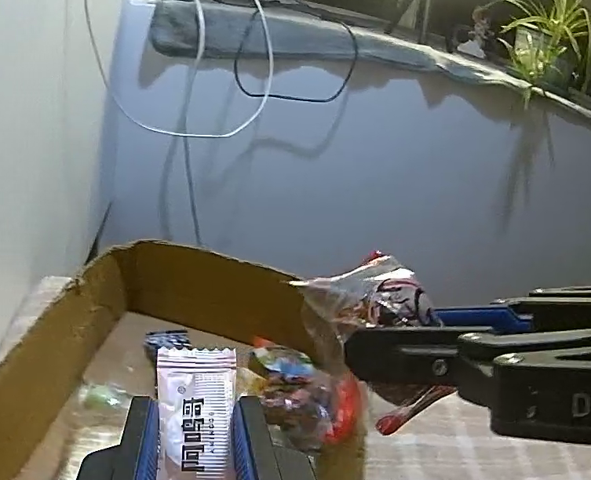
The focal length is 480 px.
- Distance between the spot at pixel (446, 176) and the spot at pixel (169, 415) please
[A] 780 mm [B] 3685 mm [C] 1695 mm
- A
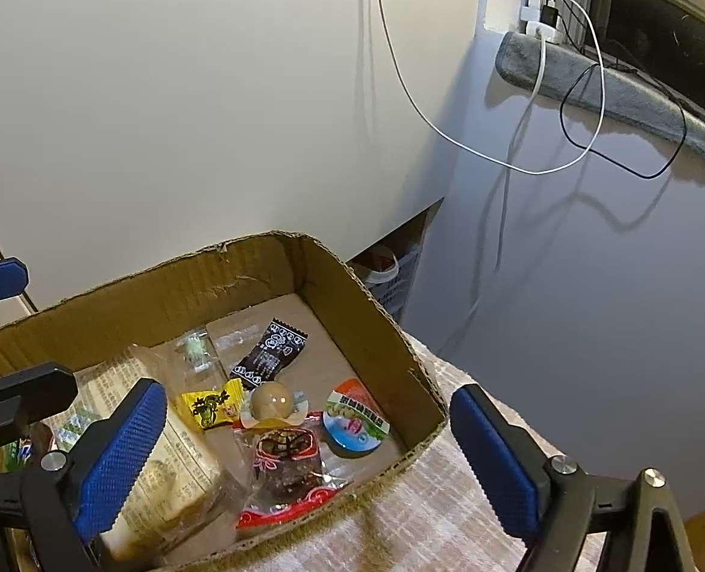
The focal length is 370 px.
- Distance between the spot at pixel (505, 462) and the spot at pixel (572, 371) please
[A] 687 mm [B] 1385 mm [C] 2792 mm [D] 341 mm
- A
